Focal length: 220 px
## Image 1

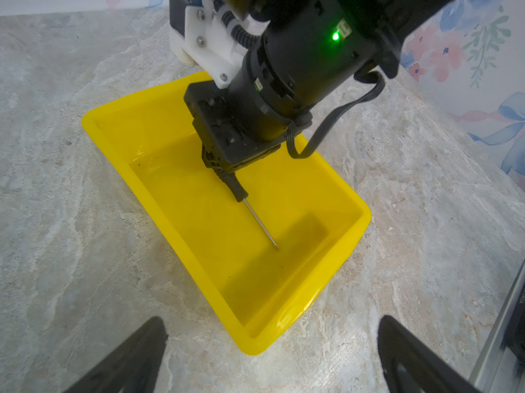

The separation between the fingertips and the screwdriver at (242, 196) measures 18.7 cm.
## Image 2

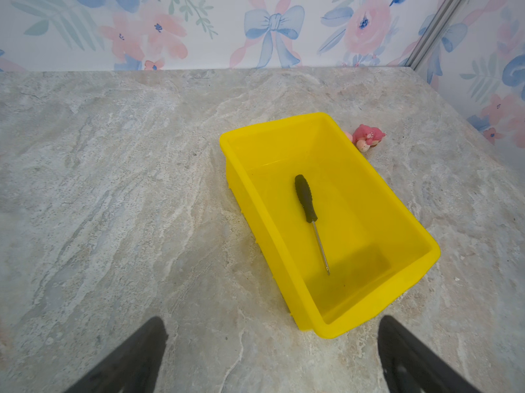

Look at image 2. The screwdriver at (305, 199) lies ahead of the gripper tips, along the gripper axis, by 22.7 cm.
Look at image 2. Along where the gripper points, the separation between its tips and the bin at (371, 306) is 7.8 cm.
